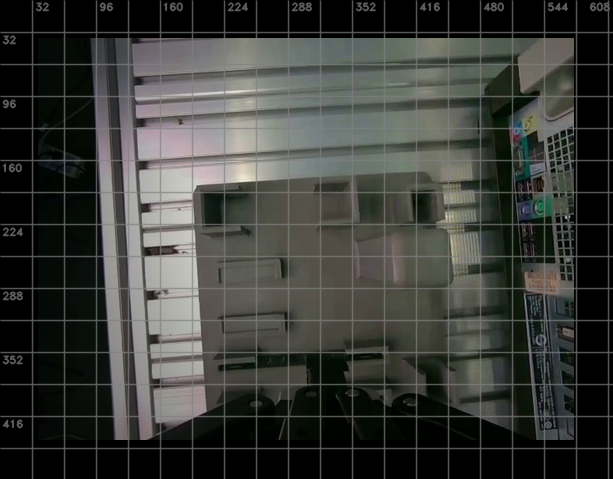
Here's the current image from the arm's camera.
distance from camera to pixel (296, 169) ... 306 millimetres.
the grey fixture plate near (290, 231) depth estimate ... 297 millimetres.
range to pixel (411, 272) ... 161 millimetres.
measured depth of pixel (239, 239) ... 296 millimetres.
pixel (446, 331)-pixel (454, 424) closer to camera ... Pixel (454, 424).
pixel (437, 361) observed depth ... 287 millimetres.
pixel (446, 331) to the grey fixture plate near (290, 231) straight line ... 171 millimetres.
